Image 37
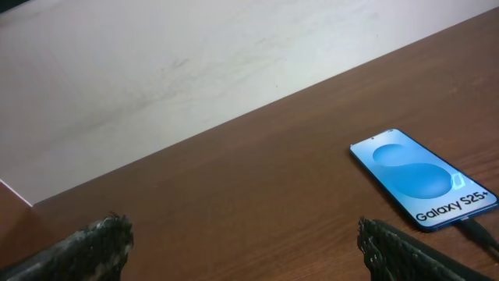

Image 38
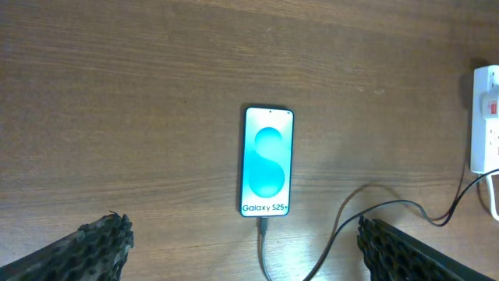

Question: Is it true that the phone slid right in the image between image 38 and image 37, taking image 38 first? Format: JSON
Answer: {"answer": "yes"}

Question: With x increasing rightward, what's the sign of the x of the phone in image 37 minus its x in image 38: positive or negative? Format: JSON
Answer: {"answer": "positive"}

